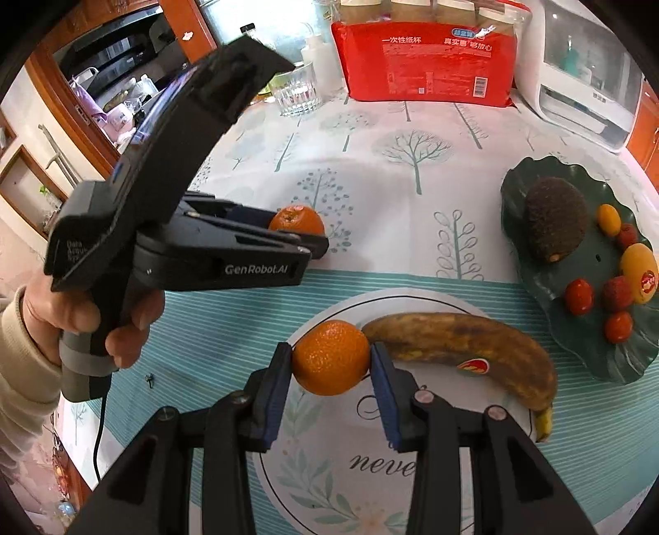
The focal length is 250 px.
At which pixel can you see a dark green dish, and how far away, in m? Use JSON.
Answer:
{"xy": [535, 283], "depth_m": 0.135}

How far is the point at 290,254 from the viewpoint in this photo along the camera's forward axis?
0.117m

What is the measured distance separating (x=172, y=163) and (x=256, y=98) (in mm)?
537

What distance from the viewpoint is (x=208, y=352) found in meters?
0.191

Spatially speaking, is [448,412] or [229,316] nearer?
[448,412]

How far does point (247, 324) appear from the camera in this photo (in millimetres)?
195

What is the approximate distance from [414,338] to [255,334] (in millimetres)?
120

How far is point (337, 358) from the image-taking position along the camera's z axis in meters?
0.108

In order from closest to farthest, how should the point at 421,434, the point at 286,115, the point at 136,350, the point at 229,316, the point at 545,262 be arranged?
the point at 421,434 → the point at 136,350 → the point at 545,262 → the point at 229,316 → the point at 286,115

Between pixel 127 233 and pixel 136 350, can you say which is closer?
pixel 127 233

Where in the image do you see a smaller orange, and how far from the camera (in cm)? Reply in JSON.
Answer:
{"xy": [330, 357], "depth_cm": 10.7}

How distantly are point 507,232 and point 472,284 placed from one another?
0.050 meters

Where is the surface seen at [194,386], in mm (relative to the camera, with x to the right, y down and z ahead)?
(-117, 89, 180)

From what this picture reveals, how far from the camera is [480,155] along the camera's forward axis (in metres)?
0.228

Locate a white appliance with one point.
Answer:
(584, 74)

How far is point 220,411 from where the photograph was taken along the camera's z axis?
69 mm

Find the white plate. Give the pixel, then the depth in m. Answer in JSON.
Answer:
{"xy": [370, 490], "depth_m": 0.120}

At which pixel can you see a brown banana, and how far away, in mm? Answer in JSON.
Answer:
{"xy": [457, 341], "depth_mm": 125}

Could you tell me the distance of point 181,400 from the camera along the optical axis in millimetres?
176

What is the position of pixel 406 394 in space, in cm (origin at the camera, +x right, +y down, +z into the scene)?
(2.7, 4.0, 8.2)

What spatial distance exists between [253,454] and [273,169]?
302 mm

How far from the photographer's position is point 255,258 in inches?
3.99
